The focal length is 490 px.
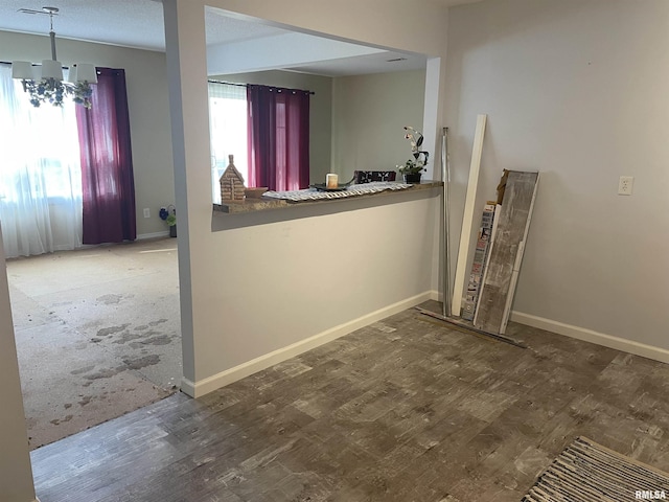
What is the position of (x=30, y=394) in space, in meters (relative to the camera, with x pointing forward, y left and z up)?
(2.65, 1.65, -0.78)

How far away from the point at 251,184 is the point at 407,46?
4.19 m

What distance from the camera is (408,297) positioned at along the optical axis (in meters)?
4.04

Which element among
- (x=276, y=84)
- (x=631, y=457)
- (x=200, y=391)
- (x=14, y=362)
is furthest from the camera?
(x=276, y=84)

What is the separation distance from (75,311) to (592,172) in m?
3.96

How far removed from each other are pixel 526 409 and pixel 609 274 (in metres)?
1.29

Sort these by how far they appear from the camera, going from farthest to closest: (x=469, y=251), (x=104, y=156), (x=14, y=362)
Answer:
(x=104, y=156) → (x=469, y=251) → (x=14, y=362)

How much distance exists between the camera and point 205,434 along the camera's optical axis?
7.55 ft

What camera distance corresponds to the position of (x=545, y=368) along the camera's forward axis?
3012 mm

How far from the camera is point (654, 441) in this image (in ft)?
7.52

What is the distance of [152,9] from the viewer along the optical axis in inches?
159

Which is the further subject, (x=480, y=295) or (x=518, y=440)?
(x=480, y=295)

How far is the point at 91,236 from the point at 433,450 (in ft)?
17.1

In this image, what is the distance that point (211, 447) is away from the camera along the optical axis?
2213mm

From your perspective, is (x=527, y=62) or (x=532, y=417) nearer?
(x=532, y=417)

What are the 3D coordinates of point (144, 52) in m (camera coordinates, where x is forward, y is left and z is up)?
(6.13, 2.39, 2.49)

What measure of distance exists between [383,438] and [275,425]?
20.8 inches

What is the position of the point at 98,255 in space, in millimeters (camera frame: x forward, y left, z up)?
(5664, 2743, -55)

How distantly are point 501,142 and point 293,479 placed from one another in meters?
2.78

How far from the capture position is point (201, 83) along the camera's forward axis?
2361mm

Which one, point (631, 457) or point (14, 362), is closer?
point (14, 362)

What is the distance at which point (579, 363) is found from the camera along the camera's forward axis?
3086 mm

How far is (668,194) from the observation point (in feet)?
9.73
